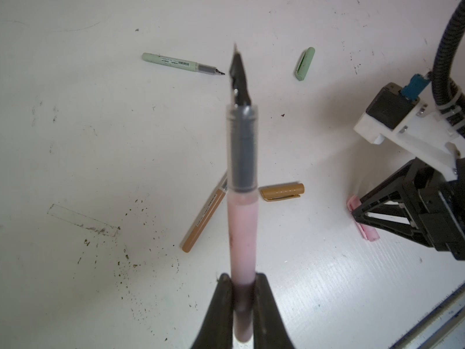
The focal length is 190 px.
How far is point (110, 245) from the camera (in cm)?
22.4
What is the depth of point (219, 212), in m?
0.245
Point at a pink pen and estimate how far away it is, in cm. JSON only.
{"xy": [242, 195], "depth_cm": 7.1}
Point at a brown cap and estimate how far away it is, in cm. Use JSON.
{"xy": [283, 192], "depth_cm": 25.0}
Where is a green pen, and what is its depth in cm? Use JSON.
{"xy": [173, 62], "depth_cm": 28.6}
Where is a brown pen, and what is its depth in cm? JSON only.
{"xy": [213, 201], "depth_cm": 24.3}
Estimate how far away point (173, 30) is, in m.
0.310
